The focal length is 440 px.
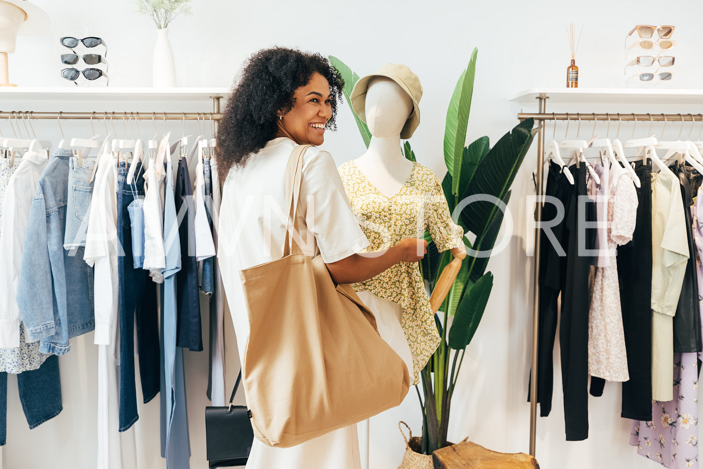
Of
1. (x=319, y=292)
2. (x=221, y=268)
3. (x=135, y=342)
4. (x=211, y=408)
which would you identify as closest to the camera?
(x=319, y=292)

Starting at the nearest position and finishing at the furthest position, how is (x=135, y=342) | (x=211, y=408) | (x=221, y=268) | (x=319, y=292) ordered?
(x=319, y=292) < (x=221, y=268) < (x=211, y=408) < (x=135, y=342)

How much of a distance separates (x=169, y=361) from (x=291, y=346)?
109cm

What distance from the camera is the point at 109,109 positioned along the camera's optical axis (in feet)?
6.61

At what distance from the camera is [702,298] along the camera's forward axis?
1.85 meters

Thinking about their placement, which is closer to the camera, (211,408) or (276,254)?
(276,254)

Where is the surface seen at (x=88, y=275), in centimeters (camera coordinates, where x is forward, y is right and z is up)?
(175, -104, -16)

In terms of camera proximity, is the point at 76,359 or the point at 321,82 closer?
the point at 321,82

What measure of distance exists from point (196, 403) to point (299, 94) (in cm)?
163

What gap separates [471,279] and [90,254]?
1.49m

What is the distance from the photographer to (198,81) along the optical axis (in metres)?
2.03

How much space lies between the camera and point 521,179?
2.13 metres

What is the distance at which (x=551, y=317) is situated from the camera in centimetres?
198

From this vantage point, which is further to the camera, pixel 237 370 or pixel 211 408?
pixel 237 370

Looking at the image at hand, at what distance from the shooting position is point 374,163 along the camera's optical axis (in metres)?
1.37

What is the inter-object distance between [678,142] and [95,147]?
241 cm

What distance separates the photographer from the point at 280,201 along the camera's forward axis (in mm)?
913

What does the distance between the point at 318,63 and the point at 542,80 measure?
4.92 ft

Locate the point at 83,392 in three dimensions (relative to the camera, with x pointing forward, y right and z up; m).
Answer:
(2.06, -1.25, -0.74)

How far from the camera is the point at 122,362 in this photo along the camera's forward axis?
65.9 inches

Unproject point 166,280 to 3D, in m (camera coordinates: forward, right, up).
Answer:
(1.71, -0.72, -0.18)

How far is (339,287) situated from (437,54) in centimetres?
152

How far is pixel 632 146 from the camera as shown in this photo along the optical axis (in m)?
1.93
